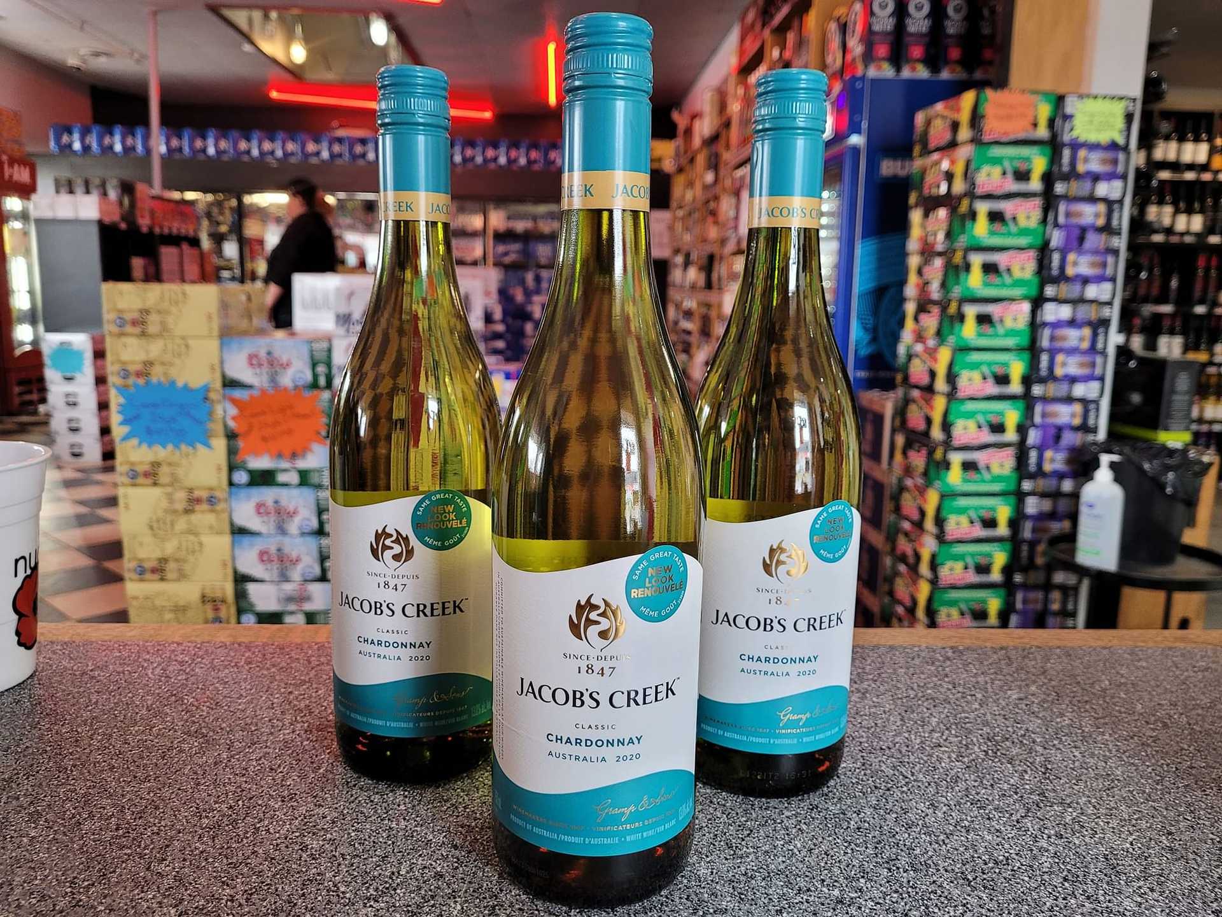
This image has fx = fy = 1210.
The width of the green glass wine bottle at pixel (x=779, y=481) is 6.4 cm.
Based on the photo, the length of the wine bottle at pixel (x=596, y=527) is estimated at 33.9 cm.
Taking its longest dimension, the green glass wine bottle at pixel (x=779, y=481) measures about 30.6 cm.
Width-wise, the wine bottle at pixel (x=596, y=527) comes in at 7.9 cm.
